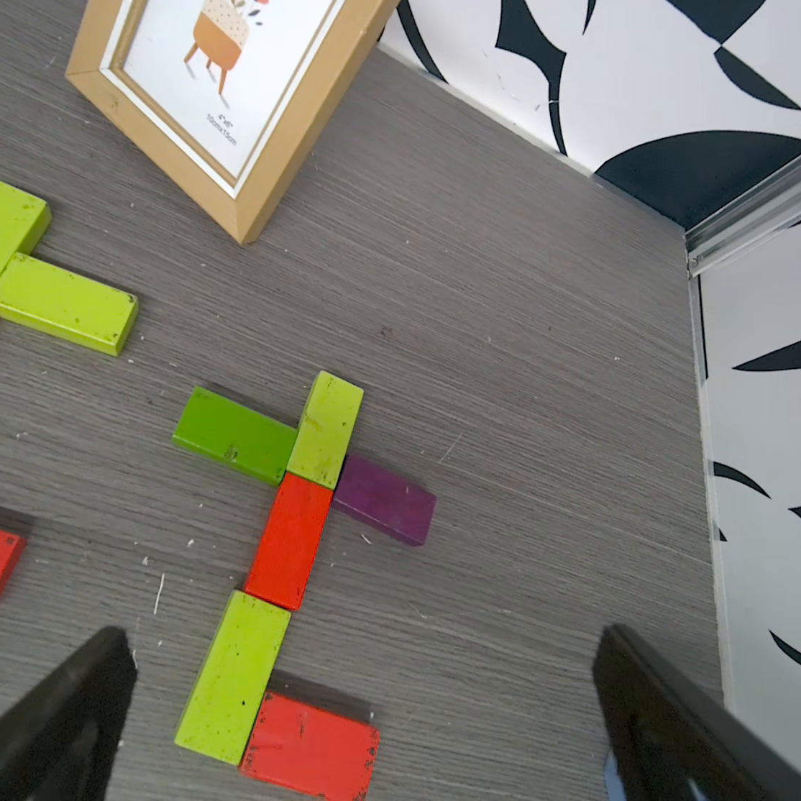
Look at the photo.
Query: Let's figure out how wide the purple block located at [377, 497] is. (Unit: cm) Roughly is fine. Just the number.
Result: 3
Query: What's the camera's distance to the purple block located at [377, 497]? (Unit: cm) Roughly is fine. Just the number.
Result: 27
